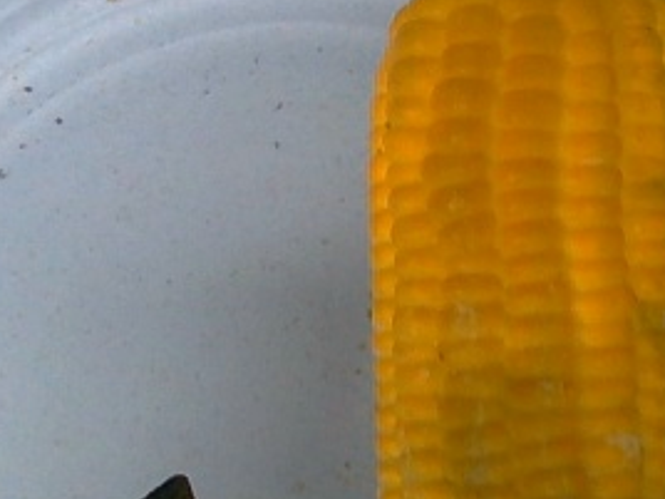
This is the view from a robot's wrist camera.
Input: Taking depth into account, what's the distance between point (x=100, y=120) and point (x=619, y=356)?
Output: Approximately 11.0 cm
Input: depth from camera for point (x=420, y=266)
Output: Approximately 12.8 cm
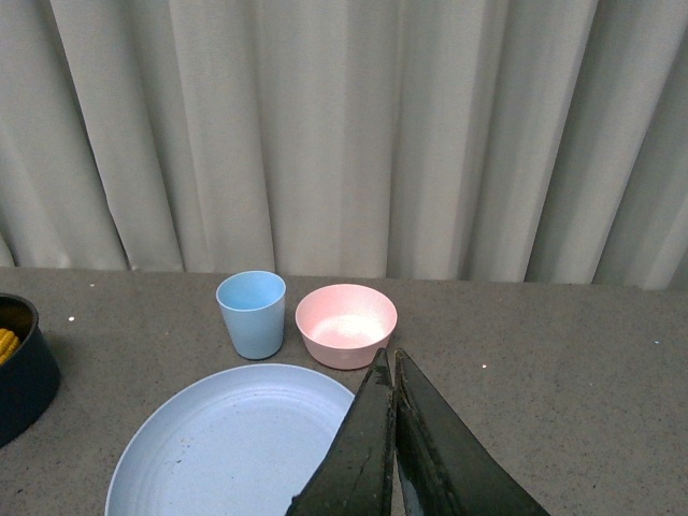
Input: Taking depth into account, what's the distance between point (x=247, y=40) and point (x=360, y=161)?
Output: Approximately 19.6 cm
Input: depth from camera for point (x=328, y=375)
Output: Approximately 48.8 cm
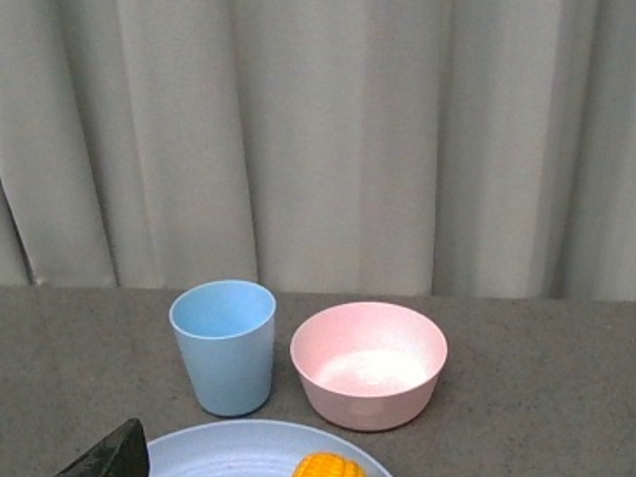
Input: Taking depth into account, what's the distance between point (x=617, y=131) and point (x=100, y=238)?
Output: Approximately 49.9 cm
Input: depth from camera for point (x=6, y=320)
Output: Approximately 66.9 cm
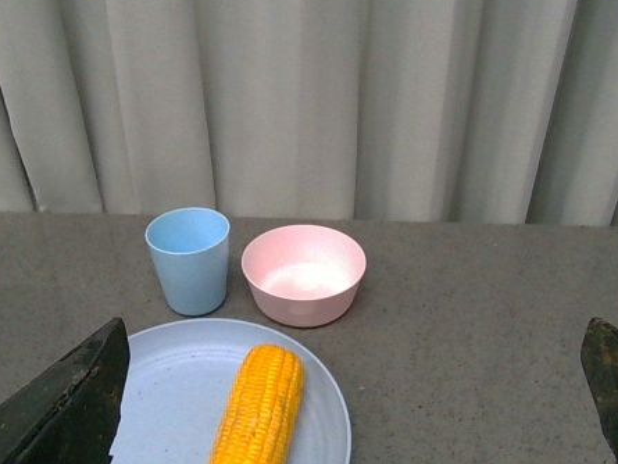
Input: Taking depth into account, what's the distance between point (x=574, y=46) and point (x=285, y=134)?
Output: Approximately 33.4 cm
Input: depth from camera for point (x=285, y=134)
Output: Approximately 62.7 cm
